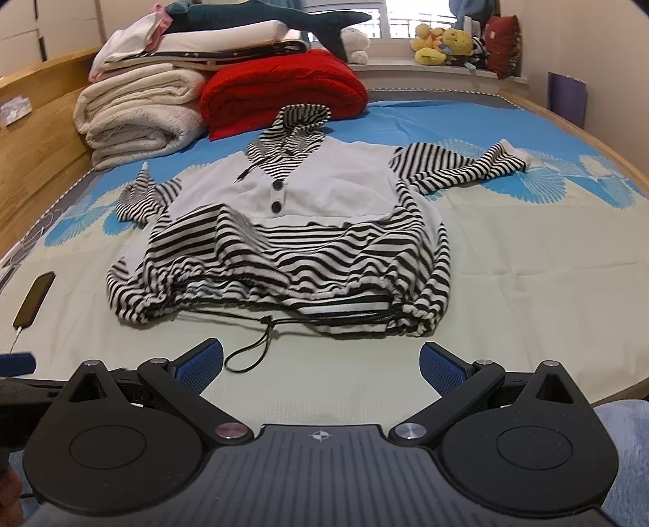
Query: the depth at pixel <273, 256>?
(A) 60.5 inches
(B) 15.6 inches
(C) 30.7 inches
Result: (B) 15.6 inches
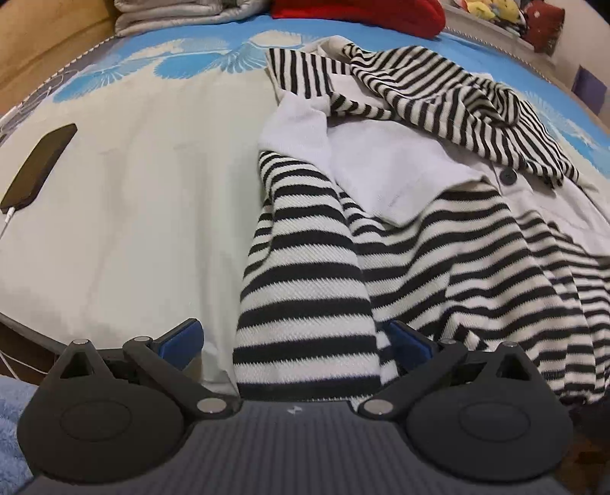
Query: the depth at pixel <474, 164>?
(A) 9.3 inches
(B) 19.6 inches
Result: (A) 9.3 inches
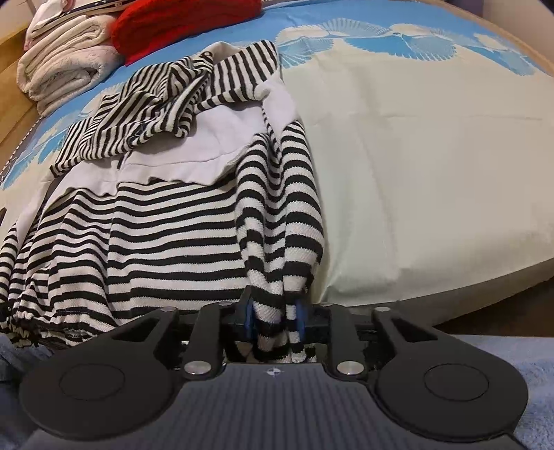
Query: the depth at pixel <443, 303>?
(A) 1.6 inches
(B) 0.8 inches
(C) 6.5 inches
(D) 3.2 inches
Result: (C) 6.5 inches
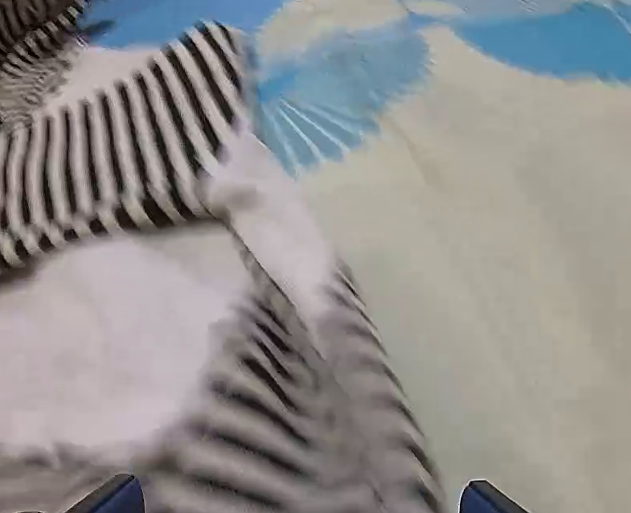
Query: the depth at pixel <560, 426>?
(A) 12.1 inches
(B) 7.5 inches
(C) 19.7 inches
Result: (B) 7.5 inches
